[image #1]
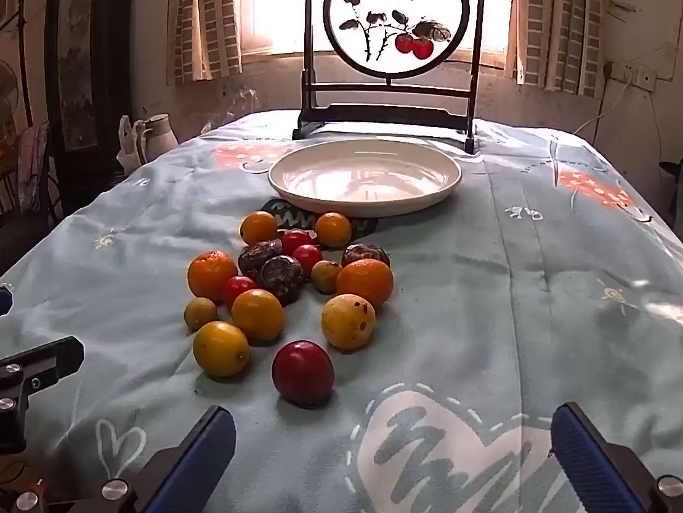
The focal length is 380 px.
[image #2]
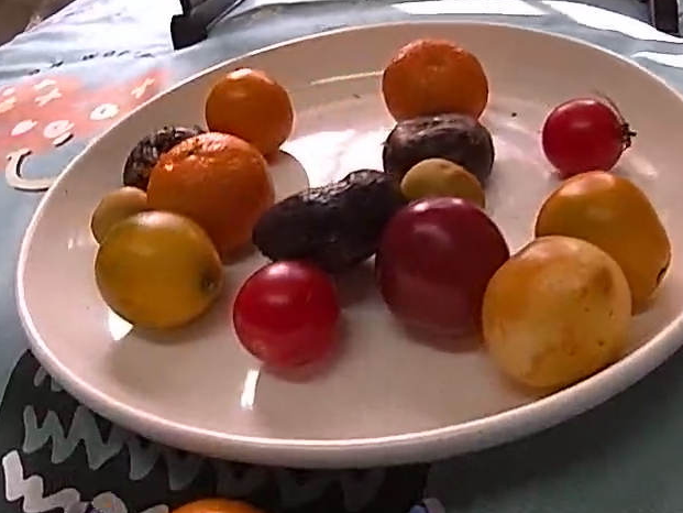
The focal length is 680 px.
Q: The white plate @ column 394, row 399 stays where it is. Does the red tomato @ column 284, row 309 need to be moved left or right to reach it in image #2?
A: Right.
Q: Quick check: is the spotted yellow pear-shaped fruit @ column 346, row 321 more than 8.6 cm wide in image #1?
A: No.
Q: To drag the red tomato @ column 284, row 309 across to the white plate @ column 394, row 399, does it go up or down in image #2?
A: Down.
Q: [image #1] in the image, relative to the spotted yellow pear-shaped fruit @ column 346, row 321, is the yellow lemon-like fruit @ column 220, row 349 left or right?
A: Left.
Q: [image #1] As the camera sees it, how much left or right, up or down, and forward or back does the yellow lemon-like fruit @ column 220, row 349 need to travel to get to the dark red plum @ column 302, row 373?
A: 5.8 cm right, then 1.2 cm down, then 0.9 cm back.
